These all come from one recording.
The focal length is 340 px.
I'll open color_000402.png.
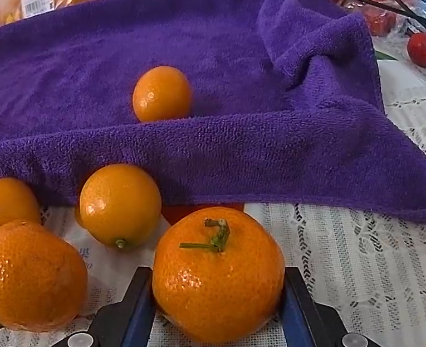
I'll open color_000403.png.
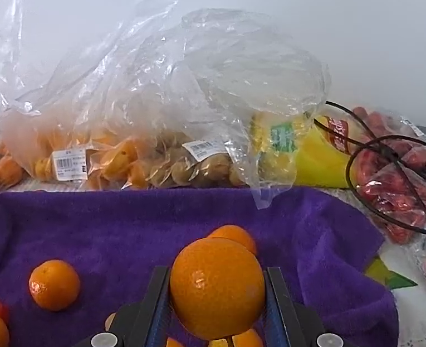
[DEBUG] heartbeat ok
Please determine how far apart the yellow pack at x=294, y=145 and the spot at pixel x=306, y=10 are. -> about 18.4 centimetres
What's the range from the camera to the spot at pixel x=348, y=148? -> about 35.0 centimetres
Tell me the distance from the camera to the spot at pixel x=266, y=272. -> about 10.9 centimetres
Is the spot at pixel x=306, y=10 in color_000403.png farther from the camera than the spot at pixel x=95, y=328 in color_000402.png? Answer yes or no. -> yes
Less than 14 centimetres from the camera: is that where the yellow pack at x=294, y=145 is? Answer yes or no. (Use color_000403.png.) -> no
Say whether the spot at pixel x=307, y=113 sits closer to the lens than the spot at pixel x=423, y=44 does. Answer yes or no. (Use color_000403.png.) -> yes
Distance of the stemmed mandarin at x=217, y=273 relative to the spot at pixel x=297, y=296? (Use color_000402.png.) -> about 2.5 centimetres
